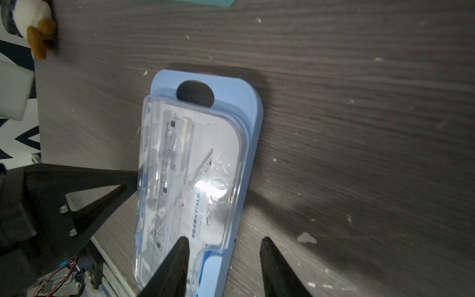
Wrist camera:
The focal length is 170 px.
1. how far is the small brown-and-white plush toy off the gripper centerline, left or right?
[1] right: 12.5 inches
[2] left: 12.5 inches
[2]
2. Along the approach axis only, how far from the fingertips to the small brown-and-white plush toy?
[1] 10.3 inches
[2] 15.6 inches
[1]
